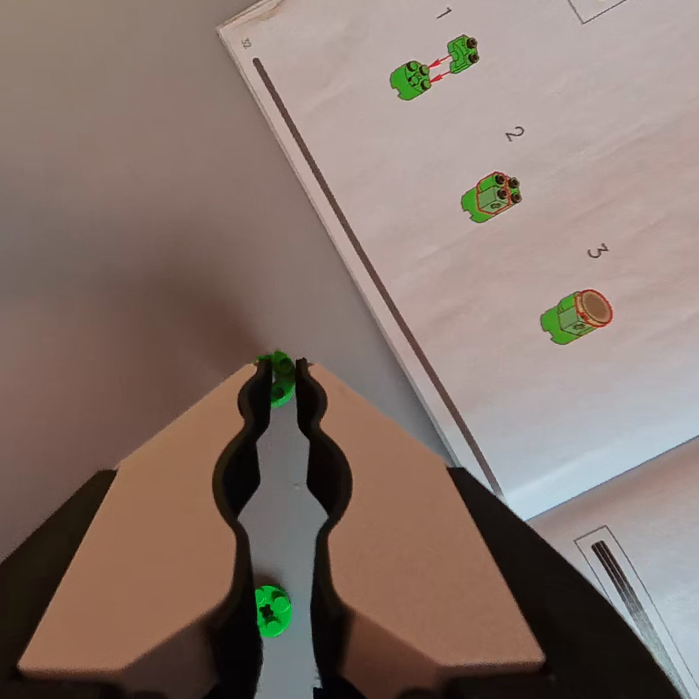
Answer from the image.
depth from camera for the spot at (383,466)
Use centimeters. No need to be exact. 10 cm
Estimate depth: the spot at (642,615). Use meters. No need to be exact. 0.16 m
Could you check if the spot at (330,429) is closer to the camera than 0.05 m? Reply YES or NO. NO
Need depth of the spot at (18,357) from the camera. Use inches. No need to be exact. 7 in
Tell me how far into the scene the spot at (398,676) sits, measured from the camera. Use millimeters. 63 mm
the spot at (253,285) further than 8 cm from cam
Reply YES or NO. YES
